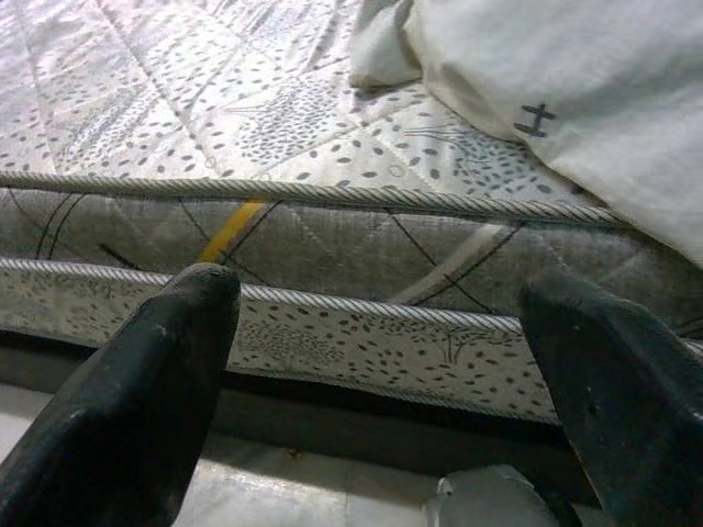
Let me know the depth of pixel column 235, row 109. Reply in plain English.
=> The camera is 13.6 inches from pixel column 235, row 109.
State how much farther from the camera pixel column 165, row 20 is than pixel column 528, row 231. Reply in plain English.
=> Looks like 10.6 inches.
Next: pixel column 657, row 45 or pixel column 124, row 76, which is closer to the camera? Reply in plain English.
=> Pixel column 657, row 45 is nearer the lens.
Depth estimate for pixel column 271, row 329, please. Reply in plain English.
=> Depth: 13.6 inches.
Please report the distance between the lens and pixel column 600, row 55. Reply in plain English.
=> The camera is 7.9 inches from pixel column 600, row 55.
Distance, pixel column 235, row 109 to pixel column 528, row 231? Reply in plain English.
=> Best guess: 9.4 inches.
